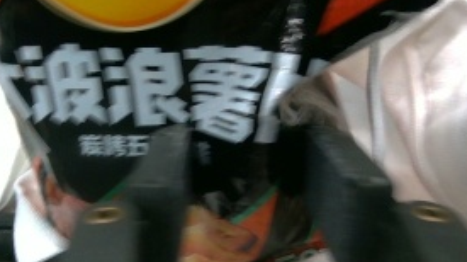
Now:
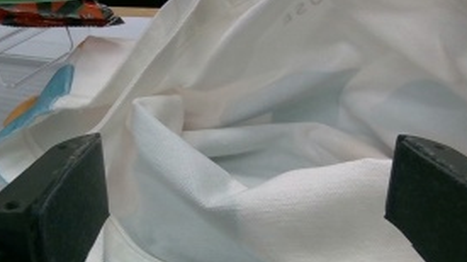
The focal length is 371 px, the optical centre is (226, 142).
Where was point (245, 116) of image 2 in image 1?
hidden
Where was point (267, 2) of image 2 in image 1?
hidden
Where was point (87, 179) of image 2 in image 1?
on the gripper
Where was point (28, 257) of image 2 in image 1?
on the gripper
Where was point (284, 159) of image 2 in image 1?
hidden
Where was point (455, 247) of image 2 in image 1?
on the gripper
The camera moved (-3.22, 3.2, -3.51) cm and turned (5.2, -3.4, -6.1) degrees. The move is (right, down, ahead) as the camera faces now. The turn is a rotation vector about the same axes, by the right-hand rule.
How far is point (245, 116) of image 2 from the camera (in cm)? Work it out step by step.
In image 1: hidden, so can't triangulate
Depth by eye ≈ 26.4 cm
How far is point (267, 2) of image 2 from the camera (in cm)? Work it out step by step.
In image 1: hidden, so can't triangulate
Depth by eye ≈ 21.6 cm
